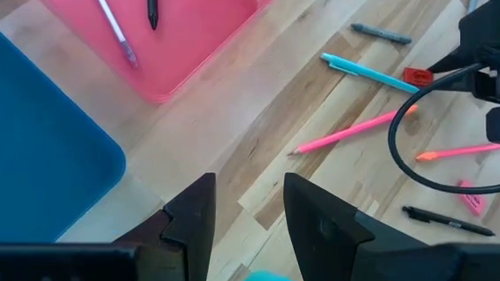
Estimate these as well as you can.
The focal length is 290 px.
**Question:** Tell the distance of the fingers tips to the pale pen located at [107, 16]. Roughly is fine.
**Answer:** approximately 9 in

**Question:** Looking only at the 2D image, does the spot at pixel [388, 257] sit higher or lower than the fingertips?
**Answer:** lower

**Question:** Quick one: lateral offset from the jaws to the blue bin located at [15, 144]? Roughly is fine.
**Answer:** left by 8 in

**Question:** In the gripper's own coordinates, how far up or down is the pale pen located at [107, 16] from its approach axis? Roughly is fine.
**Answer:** up by 3 in

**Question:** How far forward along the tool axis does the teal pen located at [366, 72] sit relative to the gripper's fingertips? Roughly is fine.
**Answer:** approximately 10 in

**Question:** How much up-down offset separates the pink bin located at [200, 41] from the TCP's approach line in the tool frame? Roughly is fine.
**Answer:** up by 2 in

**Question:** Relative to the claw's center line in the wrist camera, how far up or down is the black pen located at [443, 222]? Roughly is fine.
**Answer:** down by 6 in

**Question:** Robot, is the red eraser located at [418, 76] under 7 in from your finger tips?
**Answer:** no

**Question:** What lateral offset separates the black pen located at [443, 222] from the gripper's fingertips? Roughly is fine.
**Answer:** right by 10 in

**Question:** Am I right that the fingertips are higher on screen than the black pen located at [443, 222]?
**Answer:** yes

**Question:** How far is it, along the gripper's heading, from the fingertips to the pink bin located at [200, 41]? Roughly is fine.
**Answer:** approximately 8 in

